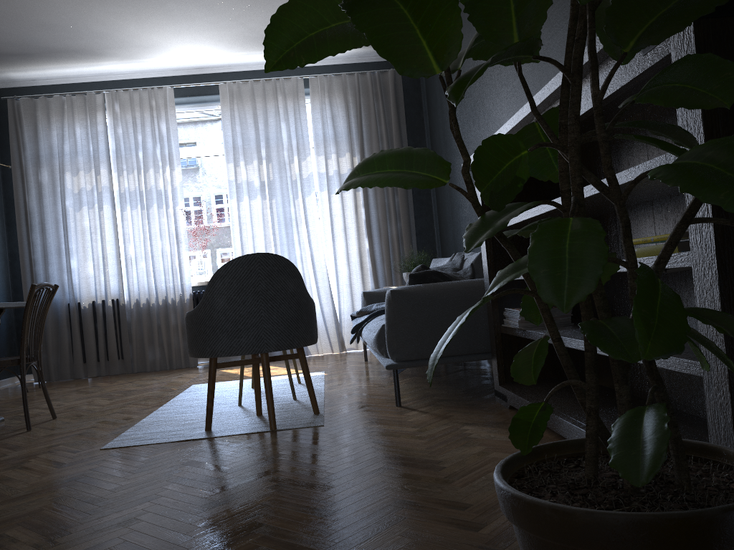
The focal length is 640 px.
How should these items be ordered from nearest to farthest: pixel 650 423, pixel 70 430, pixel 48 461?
pixel 650 423, pixel 48 461, pixel 70 430

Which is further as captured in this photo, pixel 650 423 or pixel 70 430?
pixel 70 430

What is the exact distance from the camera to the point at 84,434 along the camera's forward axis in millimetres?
3242

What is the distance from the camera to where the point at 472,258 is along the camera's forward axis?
3656 mm

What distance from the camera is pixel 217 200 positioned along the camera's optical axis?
6671 millimetres

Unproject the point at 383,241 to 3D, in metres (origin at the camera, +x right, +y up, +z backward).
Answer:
(0.16, 0.44, -6.36)

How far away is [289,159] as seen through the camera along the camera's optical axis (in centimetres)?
628

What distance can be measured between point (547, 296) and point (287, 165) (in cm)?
578

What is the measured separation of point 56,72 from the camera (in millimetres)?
6210

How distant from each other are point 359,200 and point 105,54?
2.71 metres

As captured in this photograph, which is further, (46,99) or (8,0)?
(46,99)

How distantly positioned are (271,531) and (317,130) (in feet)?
17.1

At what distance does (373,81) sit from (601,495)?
601 centimetres

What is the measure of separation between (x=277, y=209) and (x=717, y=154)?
578 cm

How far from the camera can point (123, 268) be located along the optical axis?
621 centimetres

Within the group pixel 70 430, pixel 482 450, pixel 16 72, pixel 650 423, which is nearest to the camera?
pixel 650 423

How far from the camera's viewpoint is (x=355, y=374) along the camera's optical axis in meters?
4.58

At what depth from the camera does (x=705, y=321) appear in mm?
981

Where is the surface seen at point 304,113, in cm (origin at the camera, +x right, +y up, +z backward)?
(-63, 172, -636)

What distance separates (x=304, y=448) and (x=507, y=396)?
3.18 ft

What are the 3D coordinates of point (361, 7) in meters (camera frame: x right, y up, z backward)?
(-0.01, 0.35, -0.80)

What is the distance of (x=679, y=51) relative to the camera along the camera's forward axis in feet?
4.30

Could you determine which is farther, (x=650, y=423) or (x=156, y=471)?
(x=156, y=471)
